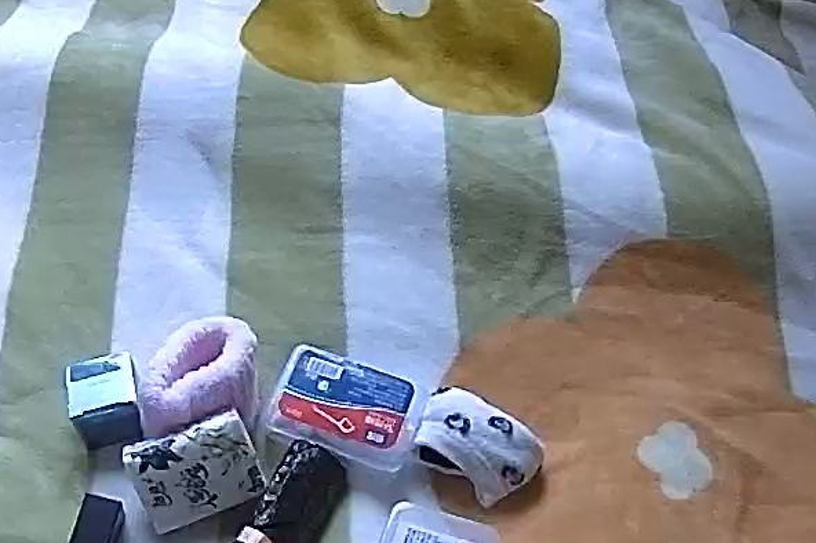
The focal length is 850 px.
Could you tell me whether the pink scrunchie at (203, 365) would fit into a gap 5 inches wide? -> Yes
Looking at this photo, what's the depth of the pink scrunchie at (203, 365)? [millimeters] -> 447 millimeters
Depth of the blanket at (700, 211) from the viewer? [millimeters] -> 477 millimeters
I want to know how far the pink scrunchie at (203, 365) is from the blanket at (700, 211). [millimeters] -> 315 millimeters
